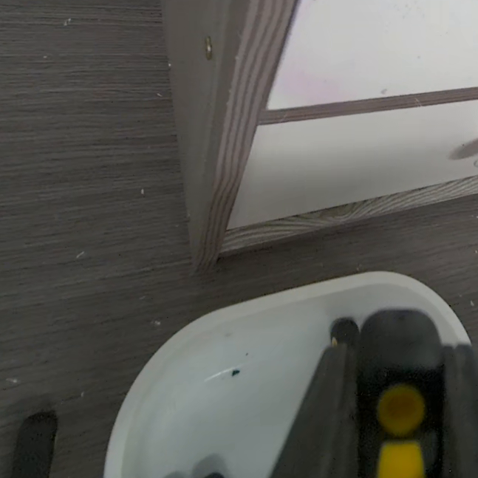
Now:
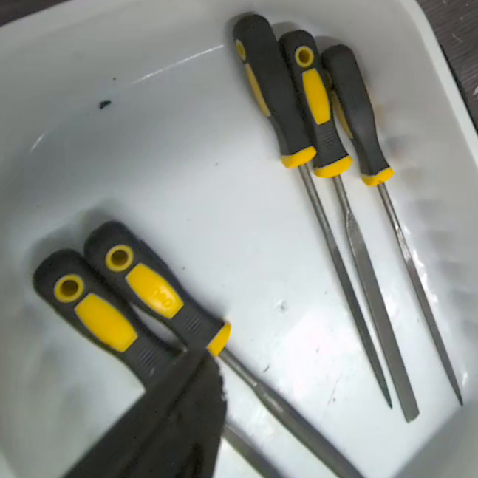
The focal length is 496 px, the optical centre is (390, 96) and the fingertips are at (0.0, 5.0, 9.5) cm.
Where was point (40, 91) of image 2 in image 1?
[204, 356]
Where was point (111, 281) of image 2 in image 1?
out of view
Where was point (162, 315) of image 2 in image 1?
out of view
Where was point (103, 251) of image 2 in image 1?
out of view
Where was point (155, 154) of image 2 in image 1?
[253, 418]
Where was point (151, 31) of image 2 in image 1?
[282, 324]
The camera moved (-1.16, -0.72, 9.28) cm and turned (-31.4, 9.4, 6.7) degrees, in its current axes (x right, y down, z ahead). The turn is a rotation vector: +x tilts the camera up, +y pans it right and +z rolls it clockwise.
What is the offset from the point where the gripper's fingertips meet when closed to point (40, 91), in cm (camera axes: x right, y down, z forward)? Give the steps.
Same point in image 1: (204, 356)
Lens distortion: small
Corrected for the turn = (204, 356) rotated by (31.4, -9.4, -6.7) degrees = (150, 93)
Shift in x = 150 - 40 = 110 px
Pixels from centre = 150 - 390 = -240 px
Depth = (focal length · move right - pixels from centre · move ahead) / shift = (496 · (-1.16) - (-240) · 9.28) / 110 = (-575.36 - (-2227.2)) / 110 = 1651.84 / 110 = 15.0 cm
Right of the camera = (x - centre x) · depth / focal length = (40 - 390) · 15.0 / 496 = -10.6 cm
Down from the camera = (y - centre y) · depth / focal length = (91 - 96) · 15.0 / 496 = -0.2 cm
Offset = (right, down, depth) - fingertips = (-10.6, -0.2, 15.0) - (0.0, 5.0, 9.5) = (-10.6, -5.2, 5.5) cm
Is that point where the fingertips would close? no
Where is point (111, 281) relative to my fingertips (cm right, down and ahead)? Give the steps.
Same point in image 1: out of view, so can't triangulate
Depth by eye ≈ 16.9 cm
Right of the camera ≈ -9.5 cm
Down from the camera ≈ 5.9 cm
Offset = (right, down, depth) - fingertips = (-9.5, 5.9, 16.9) - (0.0, 5.0, 9.5) = (-9.5, 0.9, 7.4) cm
Is that point where the fingertips would close? no
